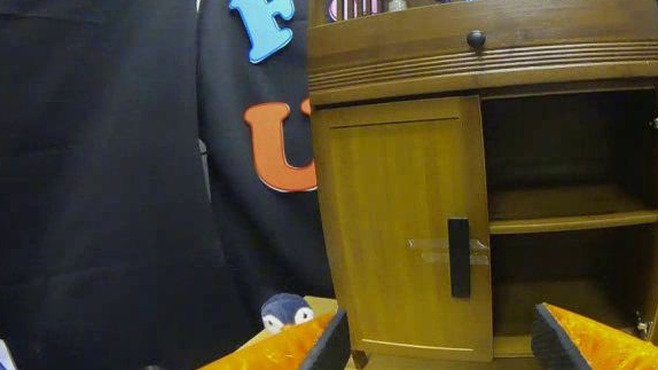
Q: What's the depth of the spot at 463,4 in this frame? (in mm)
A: Maybe 429 millimeters.
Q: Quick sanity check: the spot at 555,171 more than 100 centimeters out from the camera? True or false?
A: False
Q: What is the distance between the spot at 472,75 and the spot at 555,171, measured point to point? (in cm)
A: Looks like 42.2 centimeters.
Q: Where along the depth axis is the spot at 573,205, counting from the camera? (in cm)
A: It's roughly 48.9 centimeters from the lens.
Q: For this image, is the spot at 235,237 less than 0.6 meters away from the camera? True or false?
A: False
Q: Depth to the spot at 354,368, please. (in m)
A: The spot at 354,368 sits about 0.681 meters away.
